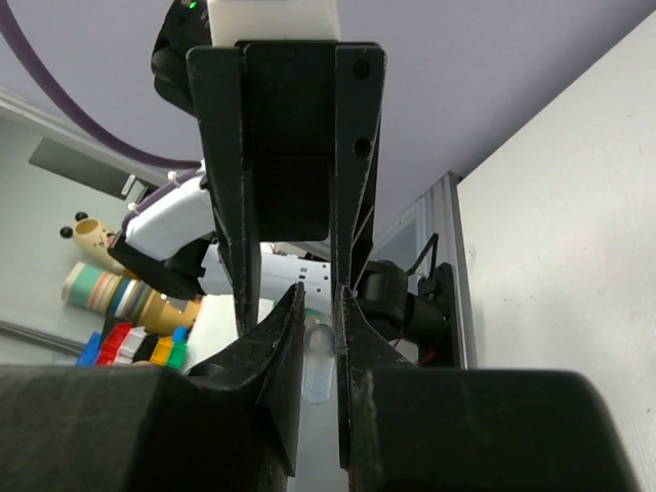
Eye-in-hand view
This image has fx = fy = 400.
**Find the depth of the spot at (x=484, y=190). Report lengths in cm.**
roughly 61.8 cm

**Find the depth of the spot at (x=336, y=269). Report lengths in cm.**
roughly 16.7 cm

**Find the depth of the spot at (x=257, y=100). Report lengths in cm.**
roughly 18.0 cm

**Find the depth of the spot at (x=534, y=88). Report lengths in cm.**
roughly 59.0 cm

**Find the depth of the spot at (x=351, y=327). Report lengths in cm.**
roughly 10.1 cm

**Find the depth of the spot at (x=479, y=329). Report lengths in cm.**
roughly 50.6 cm

**Depth estimate for the spot at (x=582, y=343), please. Report lengths in cm.**
roughly 37.6 cm

**How far does the spot at (x=534, y=88) sit from the spot at (x=479, y=329)? Report lengths in cm.**
roughly 36.6 cm

